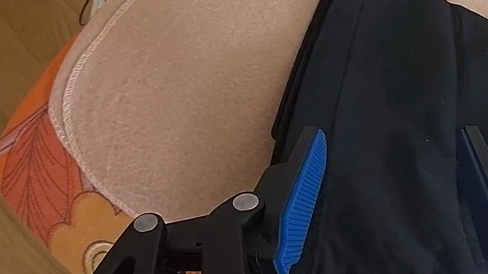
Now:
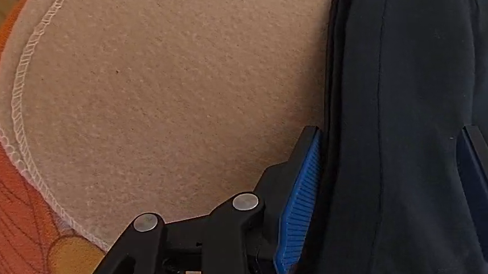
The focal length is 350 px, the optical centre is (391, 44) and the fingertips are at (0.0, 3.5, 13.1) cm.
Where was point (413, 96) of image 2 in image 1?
[378, 102]
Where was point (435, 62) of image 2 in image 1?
[404, 74]
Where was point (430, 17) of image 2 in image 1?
[400, 36]
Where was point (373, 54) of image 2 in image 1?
[339, 68]
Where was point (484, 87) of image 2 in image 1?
[470, 94]
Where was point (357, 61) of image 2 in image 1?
[324, 73]
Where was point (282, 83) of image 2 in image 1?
[262, 91]
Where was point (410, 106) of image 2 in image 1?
[375, 110]
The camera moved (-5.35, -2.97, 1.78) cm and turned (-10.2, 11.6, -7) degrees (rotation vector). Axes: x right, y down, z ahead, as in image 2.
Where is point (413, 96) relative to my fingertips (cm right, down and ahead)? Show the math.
Same point in image 1: (378, 102)
Lens distortion: small
With the camera's turn undone = (378, 102) rotated by (10.2, -11.6, 7) degrees = (303, 33)
Parallax in x = 303 - 413 = -110 px
Pixels from centre = 303 - 391 = -88 px
Depth = (focal length * move right - pixels from centre * move ahead) / parallax = (350 * (-5.35) - (-88) * 1.78) / (-110) = (-1872.5 - (-156.64)) / (-110) = -1715.86 / (-110) = 15.6 cm
Right of the camera = (x - centre x) * depth / focal length = (413 - 391) * 15.6 / 350 = 1.0 cm
Down from the camera = (y - centre y) * depth / focal length = (96 - 44) * 15.6 / 350 = 2.3 cm
Offset = (right, down, depth) - fingertips = (1.0, 2.3, 15.6) - (0.0, 3.5, 13.1) = (1.0, -1.2, 2.5) cm
Is that point where the fingertips would close? no
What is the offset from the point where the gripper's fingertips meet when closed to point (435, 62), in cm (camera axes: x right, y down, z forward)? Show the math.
Same point in image 1: (404, 74)
Lens distortion: small
With the camera's turn undone = (404, 74) rotated by (10.2, -11.6, 7) degrees = (333, 8)
Parallax in x = 333 - 435 = -102 px
Pixels from centre = 333 - 391 = -58 px
Depth = (focal length * move right - pixels from centre * move ahead) / parallax = (350 * (-5.35) - (-58) * 1.78) / (-102) = (-1872.5 - (-103.24)) / (-102) = -1769.26 / (-102) = 17.3 cm
Right of the camera = (x - centre x) * depth / focal length = (435 - 391) * 17.3 / 350 = 2.2 cm
Down from the camera = (y - centre y) * depth / focal length = (62 - 44) * 17.3 / 350 = 0.9 cm
Offset = (right, down, depth) - fingertips = (2.2, 0.9, 17.3) - (0.0, 3.5, 13.1) = (2.2, -2.6, 4.2) cm
Is that point where the fingertips would close? no
